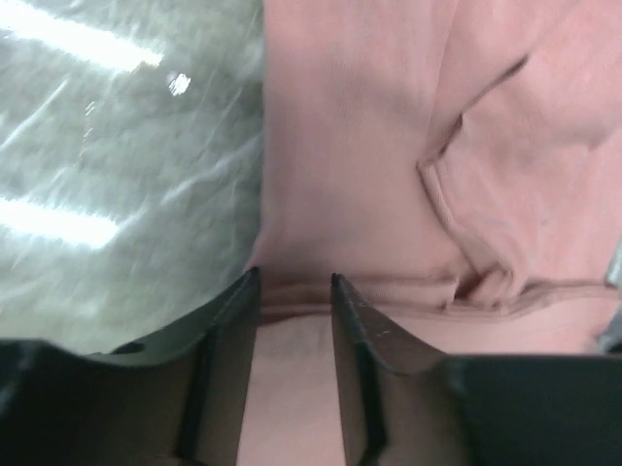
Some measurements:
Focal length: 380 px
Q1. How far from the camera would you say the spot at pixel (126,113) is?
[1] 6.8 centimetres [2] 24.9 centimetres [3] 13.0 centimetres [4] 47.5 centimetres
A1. 3

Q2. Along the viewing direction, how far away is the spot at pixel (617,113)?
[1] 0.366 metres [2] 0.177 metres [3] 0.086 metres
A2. 2

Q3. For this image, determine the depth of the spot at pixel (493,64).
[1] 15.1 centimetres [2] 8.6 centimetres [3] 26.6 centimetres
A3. 1

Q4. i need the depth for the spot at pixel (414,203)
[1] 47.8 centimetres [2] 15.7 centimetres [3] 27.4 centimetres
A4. 2

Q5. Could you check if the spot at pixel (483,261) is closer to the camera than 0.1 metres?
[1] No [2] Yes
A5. 1

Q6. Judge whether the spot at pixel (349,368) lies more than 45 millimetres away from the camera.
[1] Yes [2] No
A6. 1

